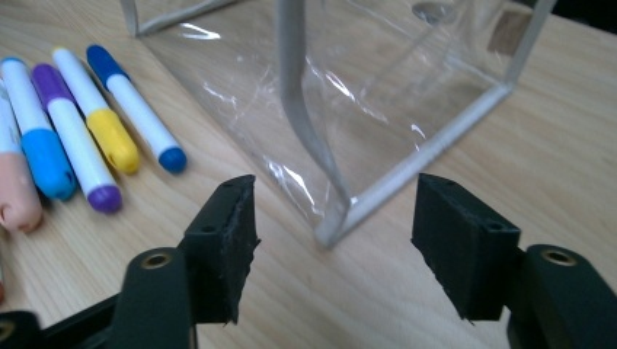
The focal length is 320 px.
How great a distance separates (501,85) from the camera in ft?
0.82

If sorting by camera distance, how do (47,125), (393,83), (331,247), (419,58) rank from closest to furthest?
(331,247)
(47,125)
(393,83)
(419,58)

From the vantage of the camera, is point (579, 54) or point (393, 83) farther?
point (579, 54)

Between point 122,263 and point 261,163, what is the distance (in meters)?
0.09

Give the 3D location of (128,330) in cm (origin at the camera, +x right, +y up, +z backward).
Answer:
(-2.8, -2.4, -4.9)

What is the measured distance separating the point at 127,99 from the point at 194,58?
0.07 m

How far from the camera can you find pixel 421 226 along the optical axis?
3.81 inches

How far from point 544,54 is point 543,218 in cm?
18.7

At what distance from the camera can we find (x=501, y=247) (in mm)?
68

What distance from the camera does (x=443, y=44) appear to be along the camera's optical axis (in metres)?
0.28

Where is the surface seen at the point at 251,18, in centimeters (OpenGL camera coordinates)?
(-5.3, 14.5, -29.2)

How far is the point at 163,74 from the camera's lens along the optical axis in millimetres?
236

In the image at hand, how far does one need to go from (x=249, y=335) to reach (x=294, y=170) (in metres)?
0.09

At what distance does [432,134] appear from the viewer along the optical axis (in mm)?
215

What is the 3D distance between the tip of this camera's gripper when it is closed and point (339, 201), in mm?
65

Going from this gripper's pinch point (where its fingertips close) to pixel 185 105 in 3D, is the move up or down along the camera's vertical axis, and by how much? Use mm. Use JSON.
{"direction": "up", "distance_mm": 54}

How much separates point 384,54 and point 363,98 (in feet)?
0.21

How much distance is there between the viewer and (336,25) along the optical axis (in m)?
0.29

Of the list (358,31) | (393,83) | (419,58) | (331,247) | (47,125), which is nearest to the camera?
(331,247)

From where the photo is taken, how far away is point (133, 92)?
205 mm

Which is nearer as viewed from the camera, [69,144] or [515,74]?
[69,144]

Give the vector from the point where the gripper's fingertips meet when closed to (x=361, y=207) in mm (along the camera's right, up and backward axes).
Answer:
(20, -11, -60)

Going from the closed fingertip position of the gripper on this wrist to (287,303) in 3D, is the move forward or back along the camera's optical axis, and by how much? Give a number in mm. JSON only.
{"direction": "forward", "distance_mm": 33}

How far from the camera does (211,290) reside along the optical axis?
0.07m

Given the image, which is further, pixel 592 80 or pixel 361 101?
pixel 592 80

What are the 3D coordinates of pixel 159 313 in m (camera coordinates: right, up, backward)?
(-0.024, -0.023, -0.052)

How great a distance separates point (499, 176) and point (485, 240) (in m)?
0.15
